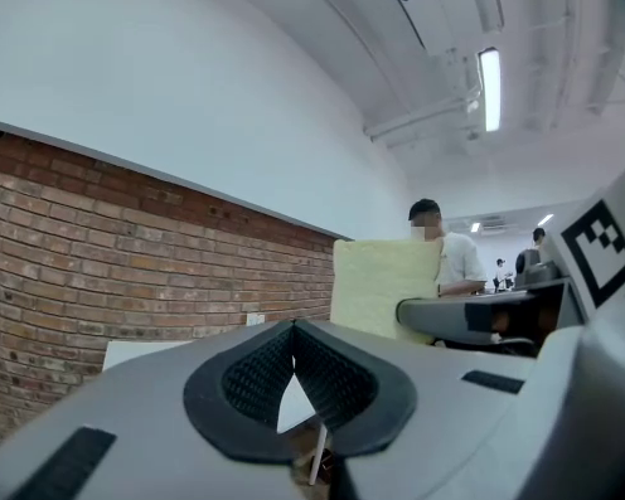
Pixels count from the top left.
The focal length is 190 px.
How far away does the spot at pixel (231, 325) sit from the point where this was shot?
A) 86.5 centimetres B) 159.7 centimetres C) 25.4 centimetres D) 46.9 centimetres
A
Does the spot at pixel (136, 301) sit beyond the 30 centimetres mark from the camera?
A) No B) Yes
B
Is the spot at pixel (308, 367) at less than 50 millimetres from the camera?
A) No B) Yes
A
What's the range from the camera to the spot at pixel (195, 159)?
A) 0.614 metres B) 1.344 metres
A
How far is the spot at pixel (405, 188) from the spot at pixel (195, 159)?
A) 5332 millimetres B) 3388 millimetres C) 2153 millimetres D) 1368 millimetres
B
